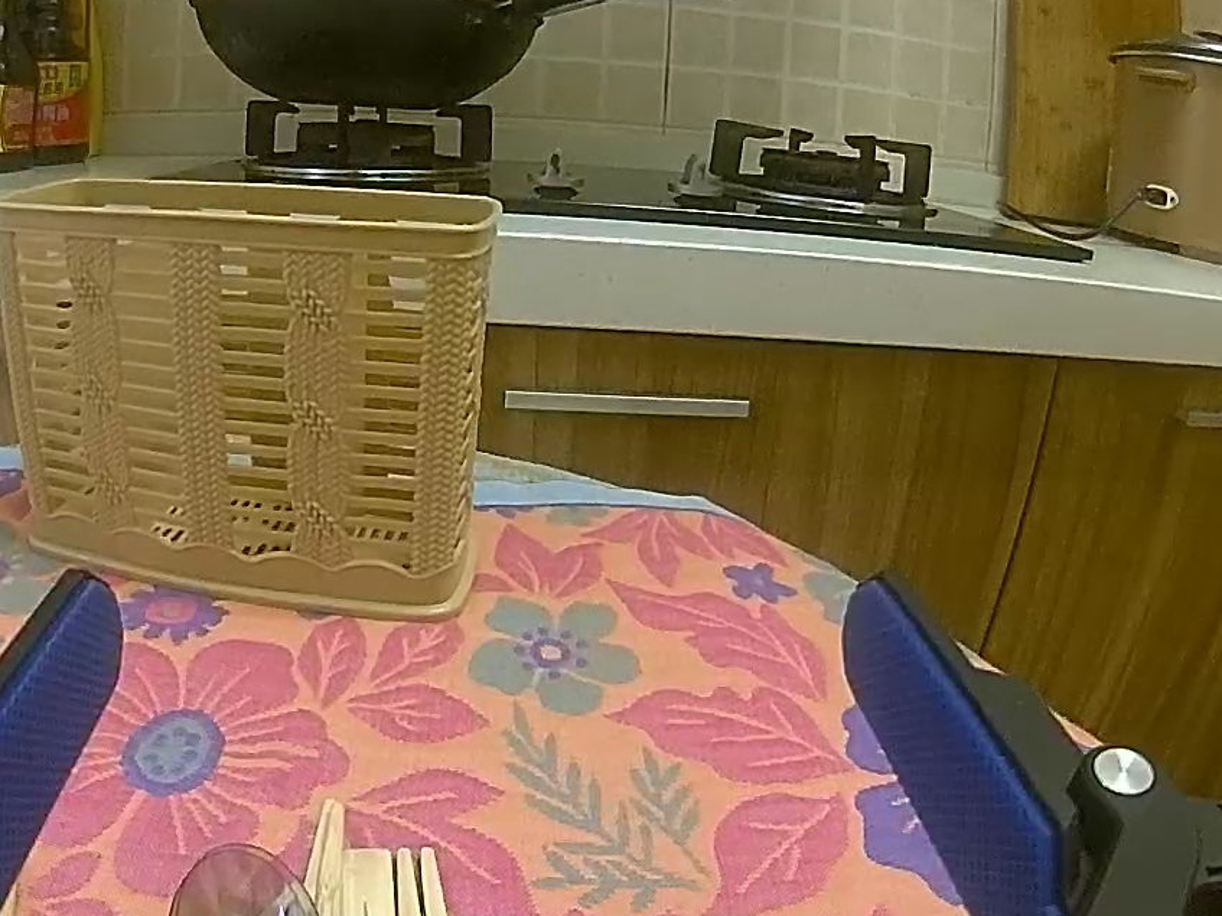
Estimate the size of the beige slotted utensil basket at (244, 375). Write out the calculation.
Actual size ≈ 16.6 cm
Opposite edges: (223, 596), (248, 183)
Size in pixels = √((248 − 223)² + (596 − 183)²) = 414 px
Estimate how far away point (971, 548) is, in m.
0.56
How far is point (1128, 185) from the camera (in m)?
0.82
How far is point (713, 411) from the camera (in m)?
0.52
